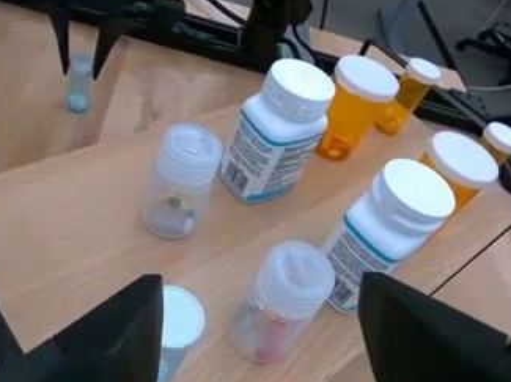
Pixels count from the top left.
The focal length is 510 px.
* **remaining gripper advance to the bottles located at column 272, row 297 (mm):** 95
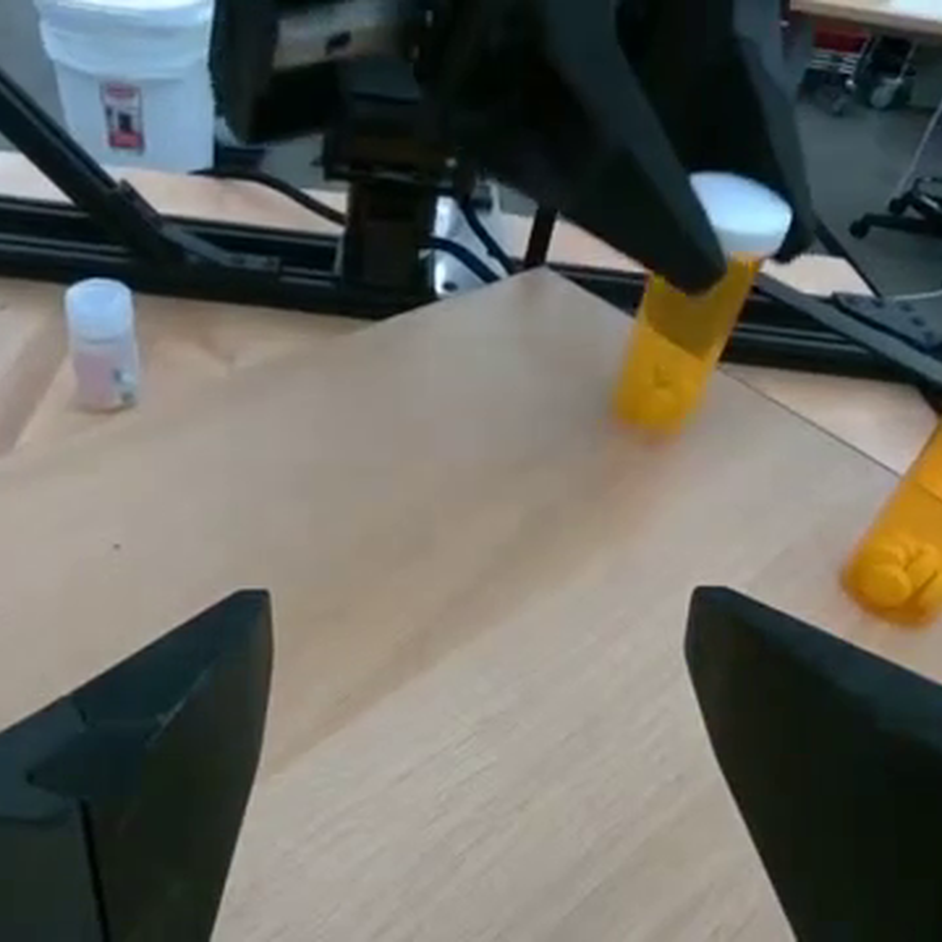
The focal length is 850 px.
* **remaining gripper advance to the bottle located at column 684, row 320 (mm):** 122
